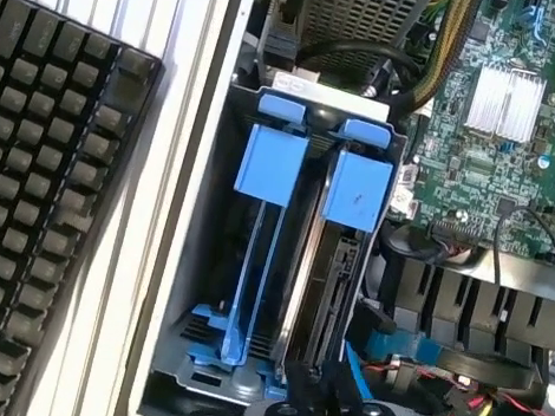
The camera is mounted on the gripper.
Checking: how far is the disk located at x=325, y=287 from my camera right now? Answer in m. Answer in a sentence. The disk located at x=325, y=287 lies at roughly 0.181 meters from the camera.
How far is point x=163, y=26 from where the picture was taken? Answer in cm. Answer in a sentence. The camera sees point x=163, y=26 at a depth of 33.7 centimeters.
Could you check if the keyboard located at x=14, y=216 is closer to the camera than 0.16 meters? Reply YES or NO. NO
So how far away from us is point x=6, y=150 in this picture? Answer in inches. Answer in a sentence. The distance between the lens and point x=6, y=150 is 12.0 inches.
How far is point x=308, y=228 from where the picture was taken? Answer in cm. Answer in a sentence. The distance from the camera to point x=308, y=228 is 19.2 centimeters.
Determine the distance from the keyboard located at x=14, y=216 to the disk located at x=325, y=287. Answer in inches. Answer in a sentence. From the keyboard located at x=14, y=216 to the disk located at x=325, y=287 it is 8.8 inches.
